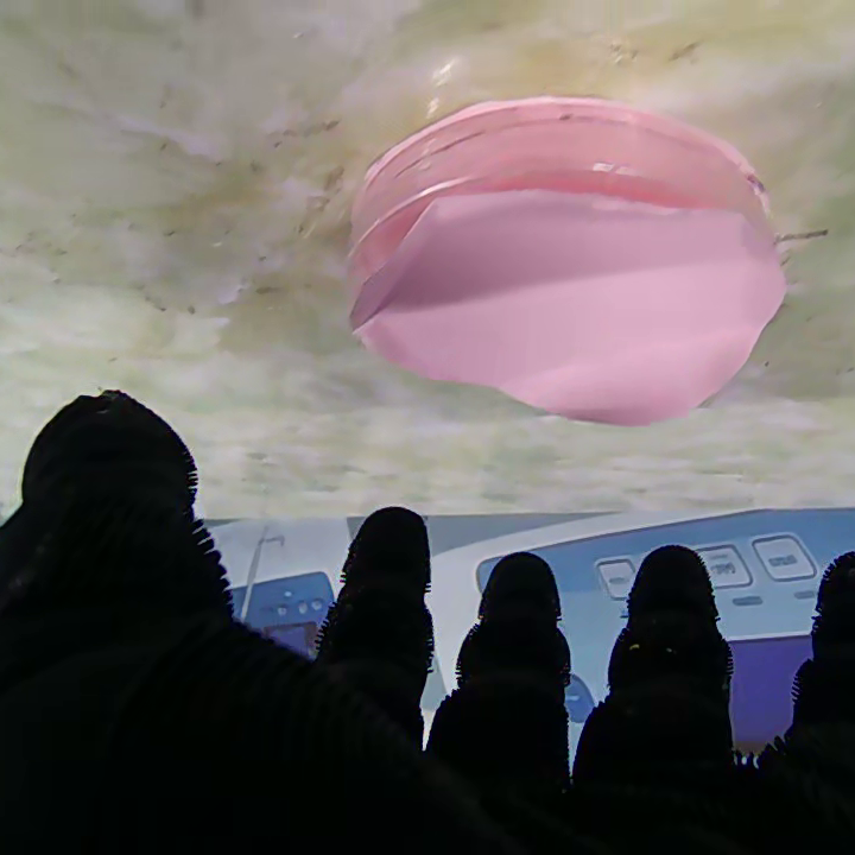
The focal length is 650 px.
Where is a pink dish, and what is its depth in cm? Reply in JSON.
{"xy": [570, 277], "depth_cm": 12.1}
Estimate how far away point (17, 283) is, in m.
0.170
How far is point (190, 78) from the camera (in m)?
0.104
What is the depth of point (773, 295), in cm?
12.7
